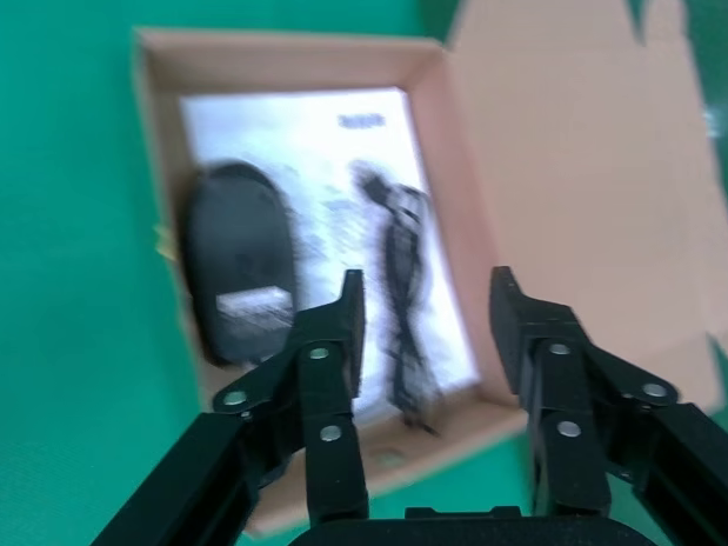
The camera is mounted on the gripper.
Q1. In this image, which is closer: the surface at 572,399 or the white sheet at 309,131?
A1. It's the surface at 572,399.

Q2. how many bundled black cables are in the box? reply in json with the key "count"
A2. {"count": 1}

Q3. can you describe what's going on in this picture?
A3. a black two-fingered gripper is held over an open cardboard box on a green surface. inside the box there's a white printed sheet with a dark rounded object and a bundled black cable on top of it. the picture is pretty blurry apart from the gripper.

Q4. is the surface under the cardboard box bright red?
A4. no, it's green

